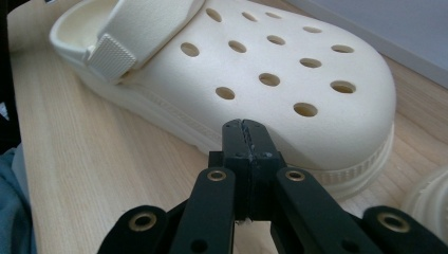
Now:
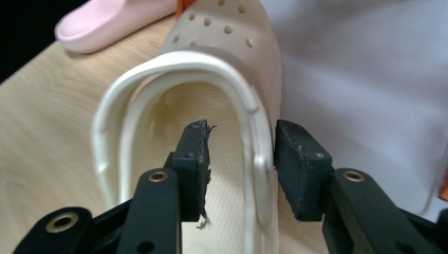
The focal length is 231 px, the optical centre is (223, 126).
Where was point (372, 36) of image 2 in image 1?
out of view
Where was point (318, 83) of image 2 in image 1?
out of view
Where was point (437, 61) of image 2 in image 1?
out of view
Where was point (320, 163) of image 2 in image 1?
on the gripper
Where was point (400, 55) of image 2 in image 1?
out of view
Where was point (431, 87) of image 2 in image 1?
out of view
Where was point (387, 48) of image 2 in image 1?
out of view
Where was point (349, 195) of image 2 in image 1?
on the gripper
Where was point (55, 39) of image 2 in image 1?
out of view
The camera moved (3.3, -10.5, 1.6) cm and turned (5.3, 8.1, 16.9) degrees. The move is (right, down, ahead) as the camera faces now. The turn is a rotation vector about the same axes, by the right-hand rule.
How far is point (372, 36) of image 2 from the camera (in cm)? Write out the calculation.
Same point in image 1: out of view, so can't triangulate
Depth ≈ 21.9 cm
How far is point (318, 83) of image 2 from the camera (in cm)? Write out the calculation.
Same point in image 1: out of view, so can't triangulate
Depth ≈ 20.6 cm
